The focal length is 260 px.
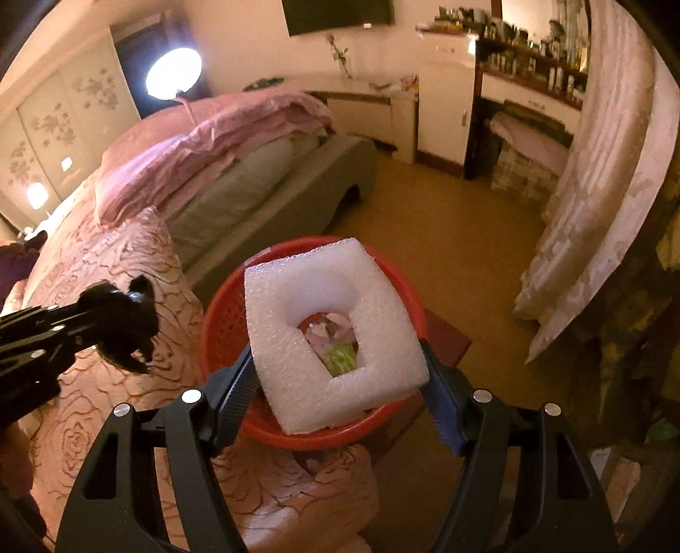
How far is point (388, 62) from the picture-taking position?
1.242m

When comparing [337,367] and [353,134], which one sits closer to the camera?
[337,367]

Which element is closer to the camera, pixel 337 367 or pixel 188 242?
pixel 337 367

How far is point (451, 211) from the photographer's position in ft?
3.518

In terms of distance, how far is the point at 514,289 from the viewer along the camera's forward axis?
0.787 meters

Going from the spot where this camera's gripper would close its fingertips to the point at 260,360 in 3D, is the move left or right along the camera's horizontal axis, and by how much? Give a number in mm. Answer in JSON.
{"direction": "left", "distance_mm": 31}

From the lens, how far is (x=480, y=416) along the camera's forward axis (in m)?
0.062

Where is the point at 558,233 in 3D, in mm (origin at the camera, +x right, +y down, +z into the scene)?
(601, -127, 512)

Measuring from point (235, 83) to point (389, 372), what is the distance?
3.423 meters

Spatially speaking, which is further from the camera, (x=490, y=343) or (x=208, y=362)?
(x=490, y=343)

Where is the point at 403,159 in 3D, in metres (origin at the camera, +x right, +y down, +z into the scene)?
(0.381, -0.694, 1.364)

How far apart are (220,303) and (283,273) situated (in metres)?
0.163

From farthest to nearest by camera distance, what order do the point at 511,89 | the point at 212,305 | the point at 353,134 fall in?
the point at 353,134 → the point at 511,89 → the point at 212,305

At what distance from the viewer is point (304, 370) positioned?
9.1 cm

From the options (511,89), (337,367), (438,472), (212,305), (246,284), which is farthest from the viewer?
(511,89)

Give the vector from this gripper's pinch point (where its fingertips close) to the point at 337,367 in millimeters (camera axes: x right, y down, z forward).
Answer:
(-1, 61, 153)

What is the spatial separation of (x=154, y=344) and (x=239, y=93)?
1.329m

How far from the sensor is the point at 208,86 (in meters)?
2.563

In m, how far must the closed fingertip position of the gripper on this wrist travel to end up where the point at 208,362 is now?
0.148

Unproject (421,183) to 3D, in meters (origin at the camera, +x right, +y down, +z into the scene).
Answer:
(0.424, -0.490, 1.213)

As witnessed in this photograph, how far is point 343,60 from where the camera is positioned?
1.277 meters

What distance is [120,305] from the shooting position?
0.359 ft

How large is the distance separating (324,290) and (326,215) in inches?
36.43

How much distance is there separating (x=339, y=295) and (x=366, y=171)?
1.068 meters

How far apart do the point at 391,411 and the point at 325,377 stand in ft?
0.351

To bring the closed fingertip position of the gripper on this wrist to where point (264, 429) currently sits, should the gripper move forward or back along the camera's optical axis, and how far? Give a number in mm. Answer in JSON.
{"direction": "forward", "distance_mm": 47}

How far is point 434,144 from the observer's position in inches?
46.75
